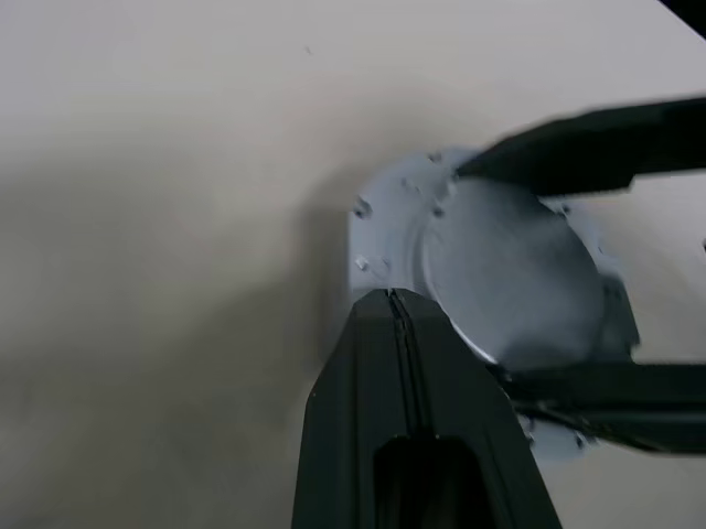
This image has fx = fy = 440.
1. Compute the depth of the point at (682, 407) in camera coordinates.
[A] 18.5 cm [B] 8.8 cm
B
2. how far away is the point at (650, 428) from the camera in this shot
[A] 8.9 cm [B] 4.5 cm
A
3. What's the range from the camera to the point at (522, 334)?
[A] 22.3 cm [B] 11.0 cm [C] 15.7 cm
B
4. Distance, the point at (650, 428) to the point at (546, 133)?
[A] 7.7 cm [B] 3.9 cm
A
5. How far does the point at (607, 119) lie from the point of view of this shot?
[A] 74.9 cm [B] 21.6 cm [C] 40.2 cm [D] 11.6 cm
D
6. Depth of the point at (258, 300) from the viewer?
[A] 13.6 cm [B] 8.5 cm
A
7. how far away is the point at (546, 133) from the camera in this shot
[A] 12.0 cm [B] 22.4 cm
A
